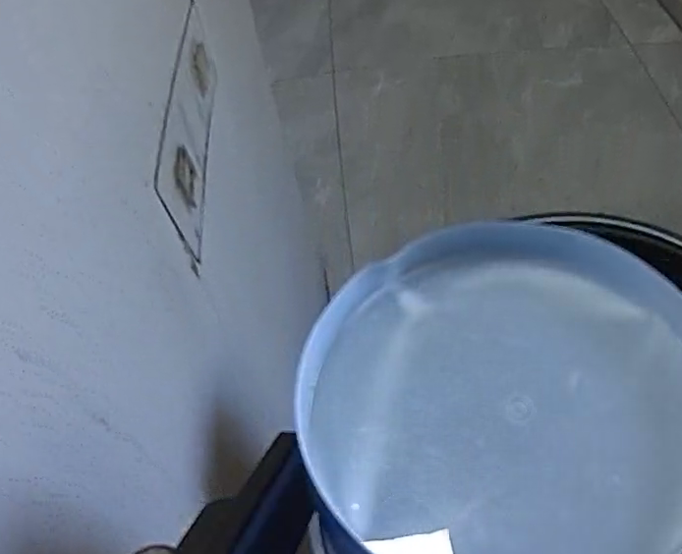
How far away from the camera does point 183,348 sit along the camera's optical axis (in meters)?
0.308

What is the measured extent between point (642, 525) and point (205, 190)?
1.207 feet

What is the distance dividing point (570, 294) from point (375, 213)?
1.063 meters

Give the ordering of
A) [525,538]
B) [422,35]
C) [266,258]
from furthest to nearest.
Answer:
[422,35] > [266,258] > [525,538]

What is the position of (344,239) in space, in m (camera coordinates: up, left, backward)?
(0.070, -0.006, -1.129)

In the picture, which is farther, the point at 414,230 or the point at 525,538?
the point at 414,230

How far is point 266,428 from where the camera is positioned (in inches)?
17.66

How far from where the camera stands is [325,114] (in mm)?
1315

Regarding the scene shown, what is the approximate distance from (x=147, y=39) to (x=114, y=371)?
180 mm

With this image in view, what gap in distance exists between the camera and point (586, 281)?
9.4 centimetres

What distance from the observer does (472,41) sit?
139.8cm

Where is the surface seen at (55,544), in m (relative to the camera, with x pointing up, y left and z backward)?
(-0.075, 0.088, -0.150)

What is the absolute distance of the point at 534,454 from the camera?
0.080 meters

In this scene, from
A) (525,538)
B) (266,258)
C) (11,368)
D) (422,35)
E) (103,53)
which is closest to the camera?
(525,538)

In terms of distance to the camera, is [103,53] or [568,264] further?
[103,53]

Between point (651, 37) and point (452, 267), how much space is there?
5.241 ft

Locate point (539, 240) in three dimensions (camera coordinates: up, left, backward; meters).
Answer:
(0.006, -0.033, -0.096)

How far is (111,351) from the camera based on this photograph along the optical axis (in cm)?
22.4

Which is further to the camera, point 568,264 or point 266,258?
point 266,258

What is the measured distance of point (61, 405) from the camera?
0.176 meters

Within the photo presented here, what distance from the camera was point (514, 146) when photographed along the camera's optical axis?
119.6 centimetres

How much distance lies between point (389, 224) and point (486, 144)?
0.932 feet

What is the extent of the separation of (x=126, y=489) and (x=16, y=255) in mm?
96
